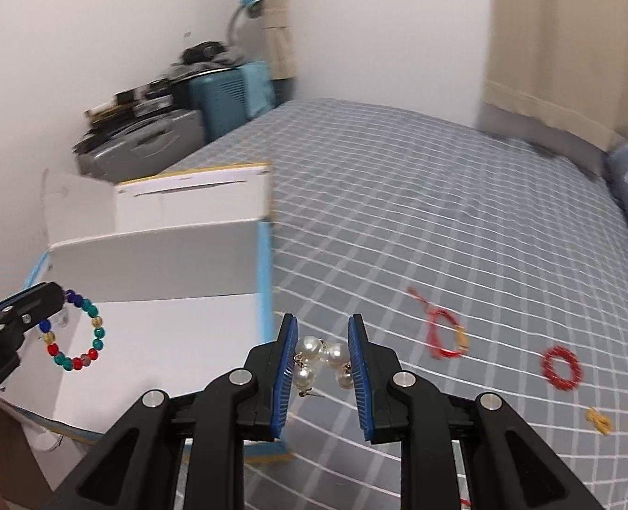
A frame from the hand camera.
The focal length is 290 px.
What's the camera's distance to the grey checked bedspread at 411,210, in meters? ~0.575 meters
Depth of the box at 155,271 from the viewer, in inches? ~13.3 inches
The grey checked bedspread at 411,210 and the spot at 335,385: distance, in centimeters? ~41.4 centimeters
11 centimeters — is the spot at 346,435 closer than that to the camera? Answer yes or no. no
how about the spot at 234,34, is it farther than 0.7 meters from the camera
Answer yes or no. yes
